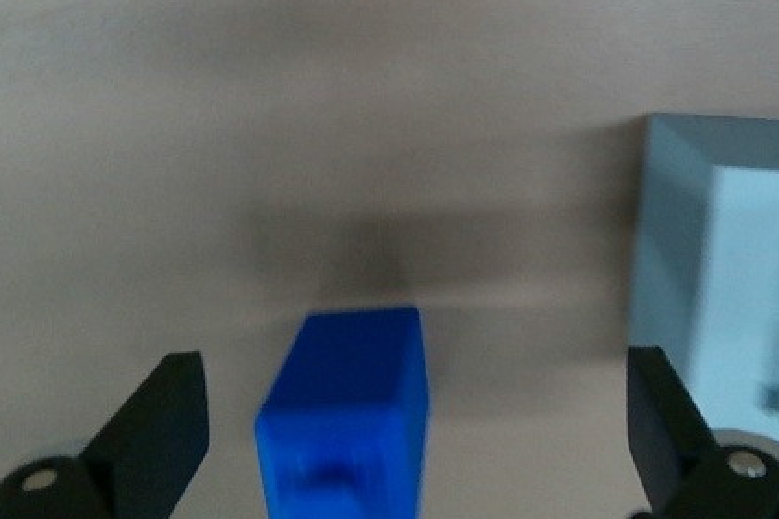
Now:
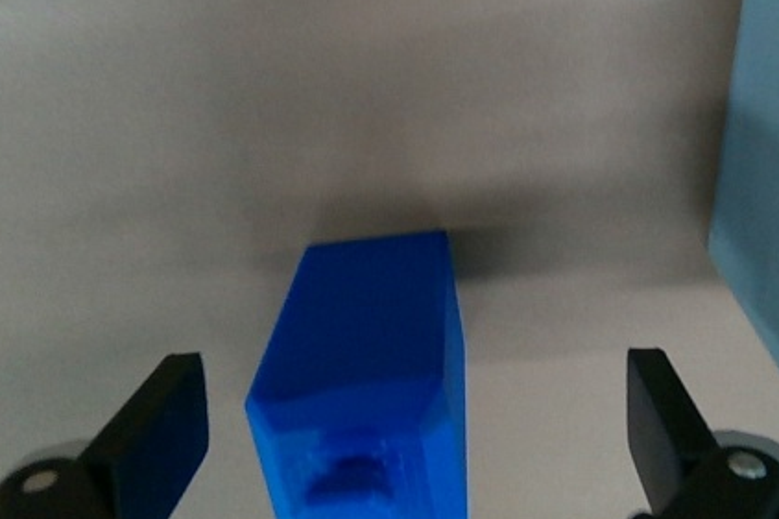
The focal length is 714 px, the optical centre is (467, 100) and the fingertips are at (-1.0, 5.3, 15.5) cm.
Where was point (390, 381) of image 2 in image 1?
[363, 412]
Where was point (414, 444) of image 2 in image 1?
[378, 459]
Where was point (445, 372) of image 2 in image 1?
[405, 408]
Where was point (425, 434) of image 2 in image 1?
[387, 451]
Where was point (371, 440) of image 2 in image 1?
[347, 453]
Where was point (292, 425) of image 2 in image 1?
[289, 438]
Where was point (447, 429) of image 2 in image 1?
[404, 450]
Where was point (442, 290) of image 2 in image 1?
[411, 347]
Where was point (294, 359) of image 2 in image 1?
[291, 394]
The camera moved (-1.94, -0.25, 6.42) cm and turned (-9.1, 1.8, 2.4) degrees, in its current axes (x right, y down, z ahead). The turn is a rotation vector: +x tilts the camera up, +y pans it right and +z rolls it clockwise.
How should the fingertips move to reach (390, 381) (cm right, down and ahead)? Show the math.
Same point in image 1: (363, 412)
Lens distortion: small
Corrected for the turn = (363, 412) rotated by (9.1, -1.8, -2.4) degrees = (356, 290)
Parallax in y = 290 - 381 = -91 px
Pixels from centre = 290 - 100 = 190 px
Depth = (focal length * move down - pixels from centre * move ahead) / parallax = (714 * (-0.25) - 190 * 6.42) / (-91) = (-178.5 - 1219.8) / (-91) = -1398.3 / (-91) = 15.4 cm
Right of the camera = (x - centre x) * depth / focal length = (390 - 467) * 15.4 / 714 = -1.7 cm
Down from the camera = (y - centre y) * depth / focal length = (381 - 100) * 15.4 / 714 = 6.1 cm
Offset = (right, down, depth) - fingertips = (-1.7, 6.1, 15.4) - (-1.0, 5.3, 15.5) = (-0.7, 0.8, -0.1) cm
Would the fingertips close on that exact spot? yes
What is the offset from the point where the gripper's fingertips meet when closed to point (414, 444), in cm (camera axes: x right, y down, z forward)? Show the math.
Same point in image 1: (378, 459)
Lens distortion: small
Corrected for the turn = (378, 459) rotated by (9.1, -1.8, -2.4) degrees = (373, 331)
Parallax in y = 331 - 444 = -113 px
Pixels from centre = 331 - 100 = 231 px
Depth = (focal length * move down - pixels from centre * move ahead) / parallax = (714 * (-0.25) - 231 * 6.42) / (-113) = (-178.5 - 1483.02) / (-113) = -1661.52 / (-113) = 14.7 cm
Right of the camera = (x - centre x) * depth / focal length = (414 - 467) * 14.7 / 714 = -1.1 cm
Down from the camera = (y - centre y) * depth / focal length = (444 - 100) * 14.7 / 714 = 7.1 cm
Offset = (right, down, depth) - fingertips = (-1.1, 7.1, 14.7) - (-1.0, 5.3, 15.5) = (-0.1, 1.8, -0.8) cm
Would the fingertips close on that exact spot? maybe
